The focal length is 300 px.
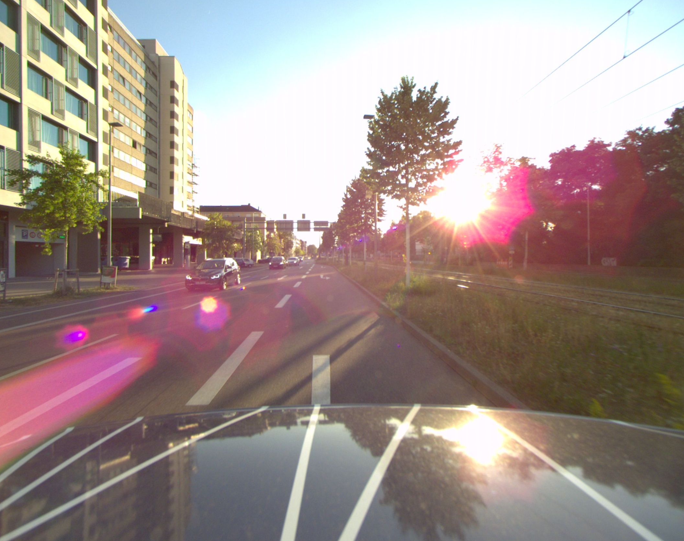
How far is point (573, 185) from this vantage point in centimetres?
3341

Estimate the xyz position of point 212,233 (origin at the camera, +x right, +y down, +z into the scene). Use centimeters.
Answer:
(-1436, -414, 3118)

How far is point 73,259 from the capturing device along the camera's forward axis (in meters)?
21.3

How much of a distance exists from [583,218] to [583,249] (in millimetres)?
3178

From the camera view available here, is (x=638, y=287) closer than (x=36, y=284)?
Yes

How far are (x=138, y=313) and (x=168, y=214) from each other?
21.0 m

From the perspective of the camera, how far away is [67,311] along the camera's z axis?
9560mm

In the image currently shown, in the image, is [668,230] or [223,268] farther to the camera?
[668,230]

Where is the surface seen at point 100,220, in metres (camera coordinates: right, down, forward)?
(-11.35, -2.35, 12.77)

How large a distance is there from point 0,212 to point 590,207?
47.1 metres

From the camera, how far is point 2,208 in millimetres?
14731

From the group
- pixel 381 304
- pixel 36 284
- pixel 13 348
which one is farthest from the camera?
pixel 36 284

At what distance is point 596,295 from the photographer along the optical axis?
1110 cm

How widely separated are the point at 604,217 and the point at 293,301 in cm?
3310

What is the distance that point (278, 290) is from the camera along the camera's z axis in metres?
14.2

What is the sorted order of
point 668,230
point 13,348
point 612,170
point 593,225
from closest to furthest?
point 13,348 < point 668,230 < point 612,170 < point 593,225

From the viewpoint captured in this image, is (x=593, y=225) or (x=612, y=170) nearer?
(x=612, y=170)

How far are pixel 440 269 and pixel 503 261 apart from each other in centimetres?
1647

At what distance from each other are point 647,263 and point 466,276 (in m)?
15.8

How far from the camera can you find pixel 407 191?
393 inches

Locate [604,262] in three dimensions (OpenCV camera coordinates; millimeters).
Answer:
(23704, -882, 29168)

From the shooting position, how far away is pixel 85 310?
31.8 feet

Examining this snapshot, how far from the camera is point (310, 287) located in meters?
15.4
